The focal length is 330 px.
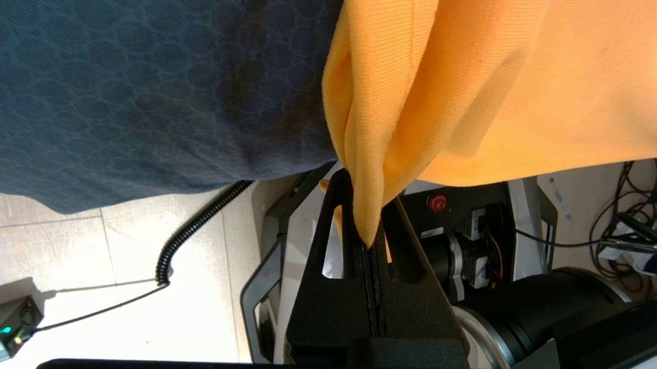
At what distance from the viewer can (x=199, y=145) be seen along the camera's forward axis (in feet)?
0.343

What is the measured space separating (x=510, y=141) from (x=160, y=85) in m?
0.137

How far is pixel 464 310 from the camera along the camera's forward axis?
0.320 metres

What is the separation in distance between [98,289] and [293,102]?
0.694 meters

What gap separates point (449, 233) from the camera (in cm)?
56.2

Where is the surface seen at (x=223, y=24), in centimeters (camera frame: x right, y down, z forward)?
(-2.4, -3.7, 7.6)

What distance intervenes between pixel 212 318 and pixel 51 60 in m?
0.728

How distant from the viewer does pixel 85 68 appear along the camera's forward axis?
74 mm

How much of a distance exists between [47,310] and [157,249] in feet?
0.666

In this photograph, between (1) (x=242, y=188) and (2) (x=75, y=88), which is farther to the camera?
(1) (x=242, y=188)

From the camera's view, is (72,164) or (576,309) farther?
(576,309)

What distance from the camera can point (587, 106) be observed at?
130 millimetres

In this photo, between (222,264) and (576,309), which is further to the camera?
(222,264)

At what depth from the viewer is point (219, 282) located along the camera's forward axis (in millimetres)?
690

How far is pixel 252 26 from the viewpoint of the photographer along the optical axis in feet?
0.257

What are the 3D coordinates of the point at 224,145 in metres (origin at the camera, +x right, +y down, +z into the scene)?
(-0.033, -0.014, 0.107)

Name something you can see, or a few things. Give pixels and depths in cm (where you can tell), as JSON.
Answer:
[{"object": "garment", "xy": [462, 91]}, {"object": "sheet", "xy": [128, 91], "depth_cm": 8.0}]

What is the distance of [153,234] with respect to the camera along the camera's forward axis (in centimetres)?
62.2
